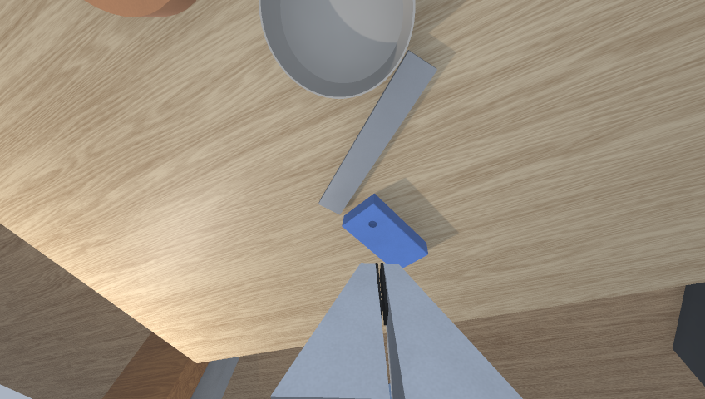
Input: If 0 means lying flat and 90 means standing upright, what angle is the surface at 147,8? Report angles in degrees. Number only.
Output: 1
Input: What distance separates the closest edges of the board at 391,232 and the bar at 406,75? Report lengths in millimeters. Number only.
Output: 6
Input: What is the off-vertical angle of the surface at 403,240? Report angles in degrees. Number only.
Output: 90
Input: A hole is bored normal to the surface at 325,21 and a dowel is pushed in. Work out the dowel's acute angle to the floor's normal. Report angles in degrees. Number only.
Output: 0
